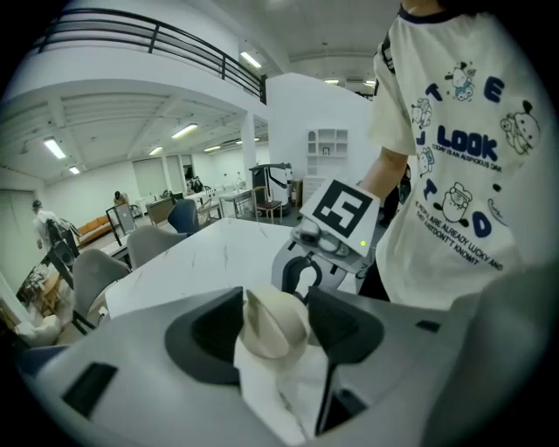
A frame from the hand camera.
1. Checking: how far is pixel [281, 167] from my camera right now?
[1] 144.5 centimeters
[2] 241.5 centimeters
2
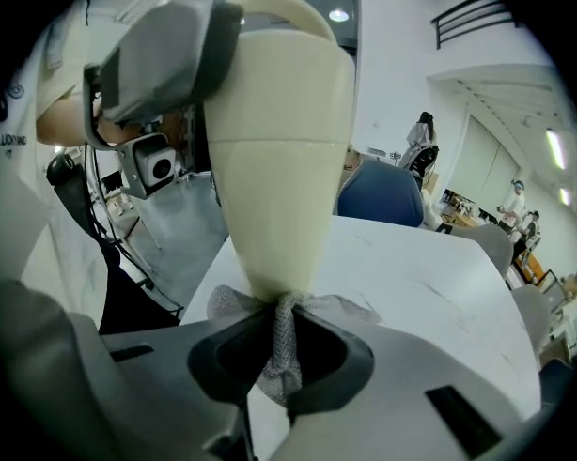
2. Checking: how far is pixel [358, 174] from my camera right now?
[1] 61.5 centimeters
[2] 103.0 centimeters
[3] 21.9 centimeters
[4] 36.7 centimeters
1
